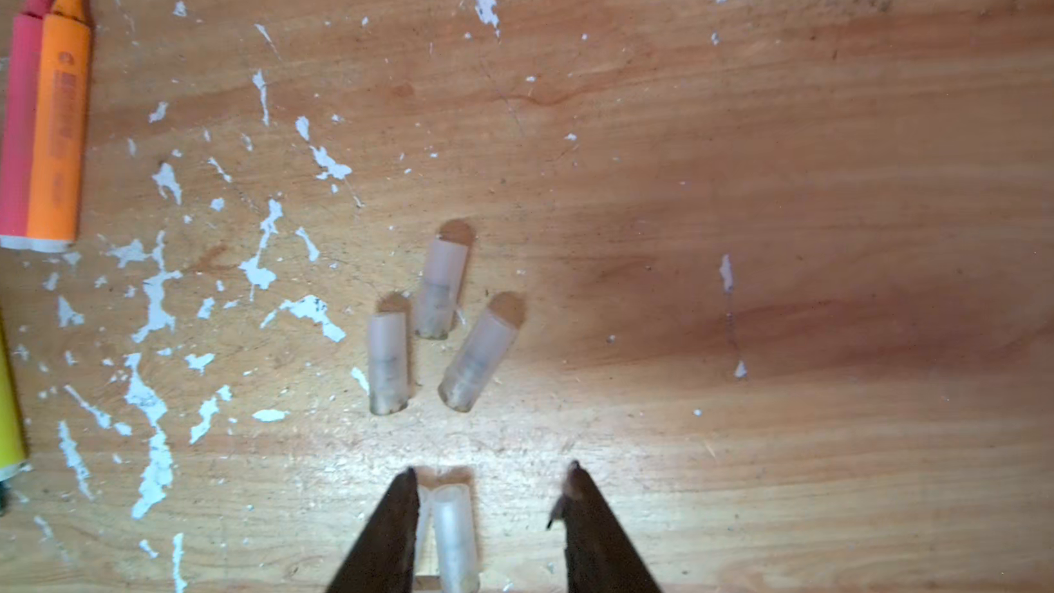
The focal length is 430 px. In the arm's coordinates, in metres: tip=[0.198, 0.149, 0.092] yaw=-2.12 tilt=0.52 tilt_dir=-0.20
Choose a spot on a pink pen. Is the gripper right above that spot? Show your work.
Pink pen: pixel (27, 26)
Spot straight below the gripper: (525, 386)
Error right in the picture ≈ -0.223 m
Error up in the picture ≈ 0.147 m
Picture right, in the arm's axes = (cos(yaw), sin(yaw)) = (cos(-2.12), sin(-2.12)) = (-0.522, -0.853)
Picture up, in the arm's axes = (-sin(yaw), cos(yaw)) = (0.853, -0.522)
Move = error right · picture right + error up · picture up = -0.223 · (-0.522, -0.853) + 0.147 · (0.853, -0.522) = (0.242, 0.113) m
Goal = tip + move = (0.198, 0.149) + (0.242, 0.113) = (0.440, 0.262) m
Length of the move = √(0.242² + 0.113²) = 0.267 m
Lined up (within 0.02 m)? 0.267 ≥ 0.02, so no
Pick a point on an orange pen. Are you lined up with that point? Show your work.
Orange pen: pixel (65, 31)
Spot straight below the gripper: (525, 386)
Error right in the picture ≈ -0.204 m
Error up in the picture ≈ 0.144 m
Picture right, in the arm's axes = (cos(yaw), sin(yaw)) = (cos(-2.12), sin(-2.12)) = (-0.522, -0.853)
Picture up, in the arm's axes = (-sin(yaw), cos(yaw)) = (0.853, -0.522)
Move = error right · picture right + error up · picture up = -0.204 · (-0.522, -0.853) + 0.144 · (0.853, -0.522) = (0.229, 0.099) m
Goal = tip + move = (0.198, 0.149) + (0.229, 0.099) = (0.427, 0.248) m
Length of the move = √(0.229² + 0.099²) = 0.249 m
Lined up (within 0.02 m)? 0.249 ≥ 0.02, so no
